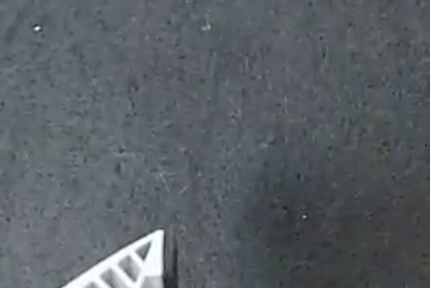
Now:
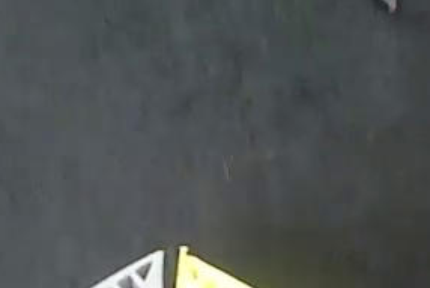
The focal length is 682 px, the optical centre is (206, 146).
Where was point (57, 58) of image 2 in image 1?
[358, 124]
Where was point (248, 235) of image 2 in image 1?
out of view
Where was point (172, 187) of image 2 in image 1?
out of view
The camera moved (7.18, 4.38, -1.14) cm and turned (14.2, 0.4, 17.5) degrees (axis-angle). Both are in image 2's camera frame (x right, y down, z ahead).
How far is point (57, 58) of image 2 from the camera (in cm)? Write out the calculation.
Match in image 1: (358, 124)
Lens distortion: small
Corrected for the turn = (358, 124) rotated by (-14.2, -0.4, -17.5) degrees = (367, 247)
Parallax in x = 367 - 57 = 310 px
Pixels from centre = 367 - 206 = 161 px
Depth = (focal length × move right - pixels from centre × move ahead) / parallax = (682 × 7.18 - 161 × (-1.14)) / 310 = (4896.76 - (-183.54)) / 310 = 5080.3 / 310 = 16.4 cm
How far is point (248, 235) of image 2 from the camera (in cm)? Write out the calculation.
Match in image 1: out of view, so can't triangulate
Depth ≈ 15.0 cm
